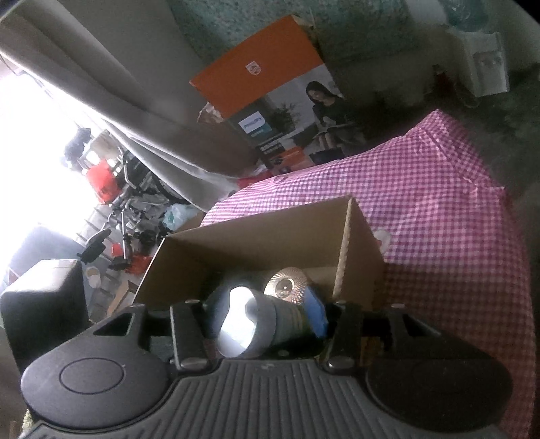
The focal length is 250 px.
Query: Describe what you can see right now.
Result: My black gripper is in front of an open cardboard box with a white rounded object and a tan round-ended object inside, on a checked cloth, with an orange-topped box, a grey curtain and a bicycle in the background.
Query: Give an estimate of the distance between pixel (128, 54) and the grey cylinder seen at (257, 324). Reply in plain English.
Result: The Euclidean distance from pixel (128, 54) to the grey cylinder seen at (257, 324) measures 54.1 inches.
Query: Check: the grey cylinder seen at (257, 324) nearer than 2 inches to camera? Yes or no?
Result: no
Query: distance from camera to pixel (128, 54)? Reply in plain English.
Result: Seen from the camera, pixel (128, 54) lies at a depth of 34.4 inches.
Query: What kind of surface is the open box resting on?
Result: It is resting on a surface covered with a red and white checked cloth.
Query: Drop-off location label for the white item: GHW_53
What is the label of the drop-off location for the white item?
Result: The drop-off location label is GHW_53.
